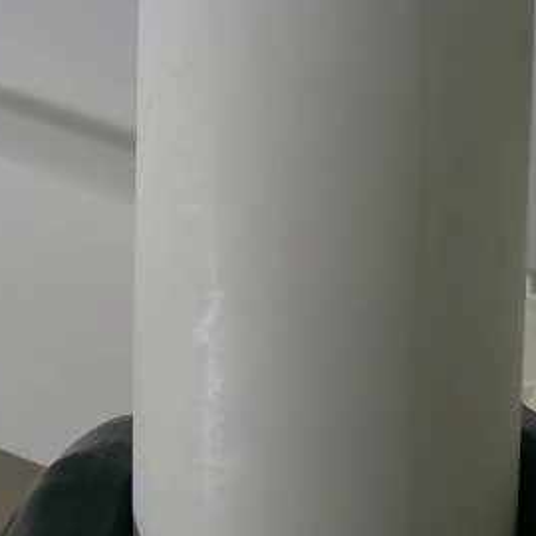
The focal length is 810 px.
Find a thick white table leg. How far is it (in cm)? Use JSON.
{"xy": [332, 126], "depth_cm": 6.0}
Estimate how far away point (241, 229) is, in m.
0.06
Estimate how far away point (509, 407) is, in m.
0.07
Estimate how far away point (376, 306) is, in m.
0.06
